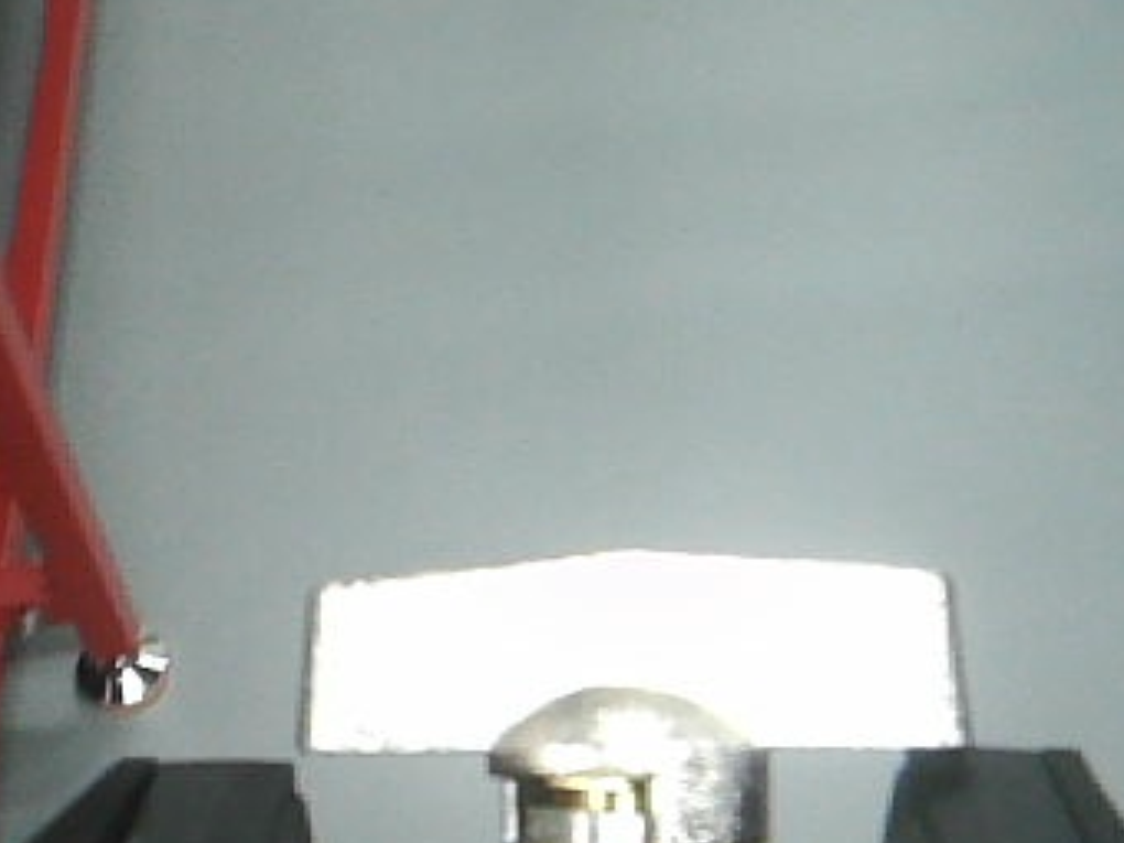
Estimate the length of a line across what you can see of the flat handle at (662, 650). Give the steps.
Actual span ≈ 5.6 cm
Opposite edges: (308, 653), (953, 648)
Apparent span = √((953 - 308)² + (653 - 648)²) = 645 px
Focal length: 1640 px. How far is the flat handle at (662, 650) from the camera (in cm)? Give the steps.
Depth = focal length · actual span / apparent span = 1640 · 5.6 / 645 = 14.2 cm
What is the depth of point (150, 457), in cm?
157.6
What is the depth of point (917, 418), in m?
1.54
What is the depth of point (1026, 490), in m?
1.48
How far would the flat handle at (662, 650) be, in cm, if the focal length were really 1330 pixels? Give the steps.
Depth = focal length · actual span / apparent span = 1330 · 5.6 / 645 = 11.5 cm
